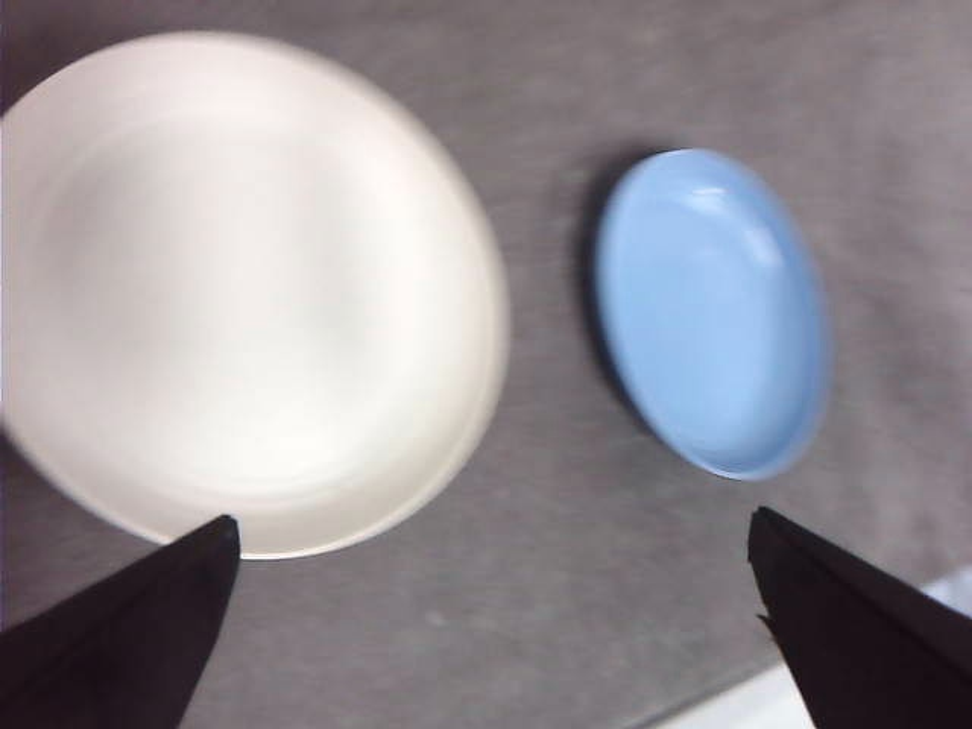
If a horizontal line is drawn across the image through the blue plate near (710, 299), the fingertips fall below it.
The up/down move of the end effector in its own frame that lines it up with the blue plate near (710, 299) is 0.044 metres down.
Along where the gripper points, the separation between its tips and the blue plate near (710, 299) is 0.322 metres.
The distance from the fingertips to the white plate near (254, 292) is 0.201 metres.
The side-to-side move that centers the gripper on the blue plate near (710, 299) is 0.134 metres right.
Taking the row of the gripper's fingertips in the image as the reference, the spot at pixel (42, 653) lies below it.
